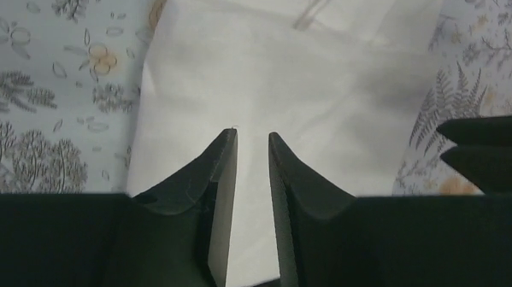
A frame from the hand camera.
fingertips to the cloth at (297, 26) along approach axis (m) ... 0.111
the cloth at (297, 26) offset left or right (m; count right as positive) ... 0.032
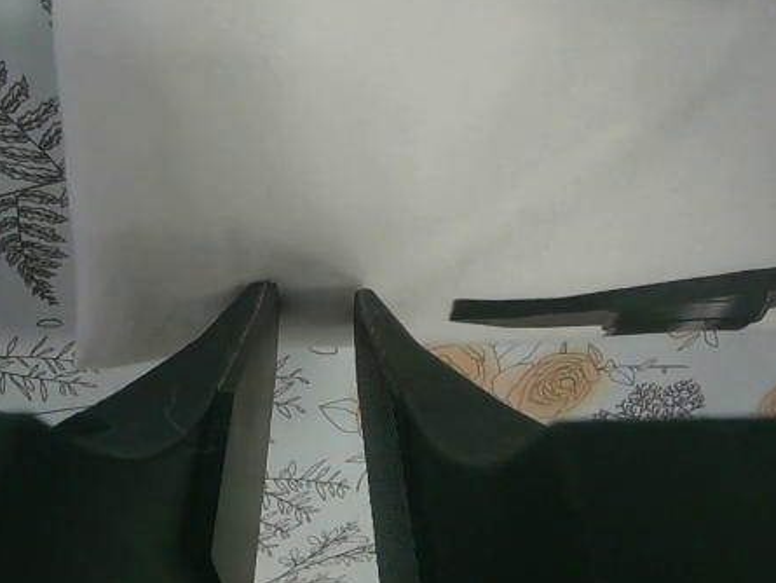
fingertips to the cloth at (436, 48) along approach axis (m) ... 0.022
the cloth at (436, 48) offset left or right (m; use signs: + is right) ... 0.023
